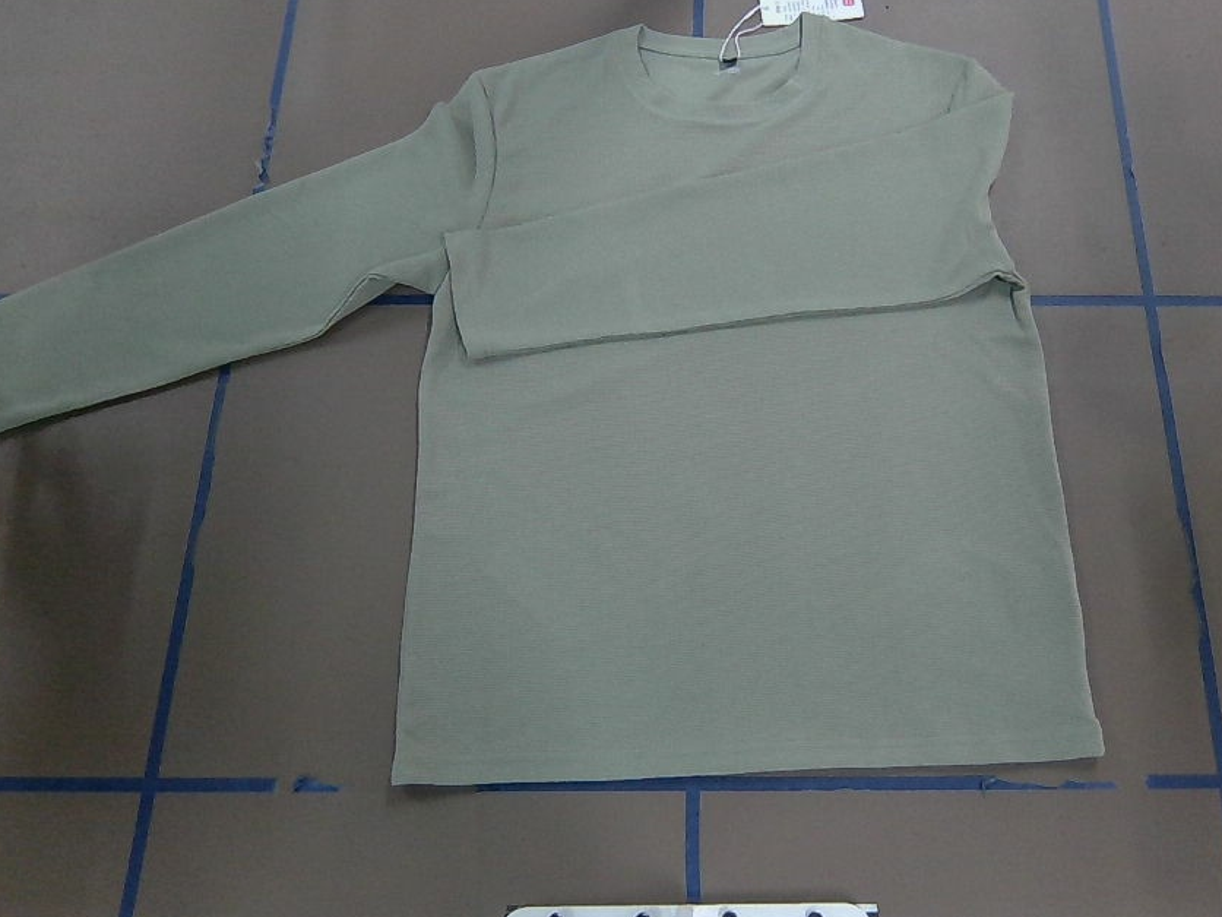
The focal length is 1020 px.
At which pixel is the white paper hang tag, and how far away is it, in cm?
(838, 0), 101.8 cm
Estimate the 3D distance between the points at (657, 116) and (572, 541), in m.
0.41
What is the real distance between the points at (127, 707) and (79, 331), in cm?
33.1
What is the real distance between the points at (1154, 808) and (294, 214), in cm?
86.7
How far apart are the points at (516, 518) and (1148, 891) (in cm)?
54.7
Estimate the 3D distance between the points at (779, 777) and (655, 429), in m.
0.29
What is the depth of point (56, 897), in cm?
72.8
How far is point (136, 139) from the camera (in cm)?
94.9
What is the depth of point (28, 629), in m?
0.79
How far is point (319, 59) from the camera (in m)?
0.98
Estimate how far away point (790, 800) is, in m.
0.76
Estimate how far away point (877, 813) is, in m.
0.75
